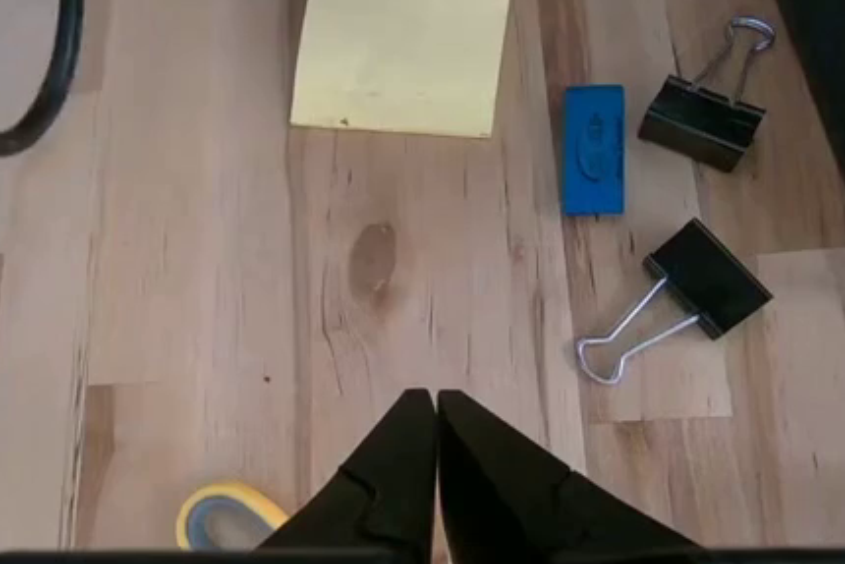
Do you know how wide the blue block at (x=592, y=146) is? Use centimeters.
About 2.0 cm
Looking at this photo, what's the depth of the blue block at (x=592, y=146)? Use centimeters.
About 21.2 cm
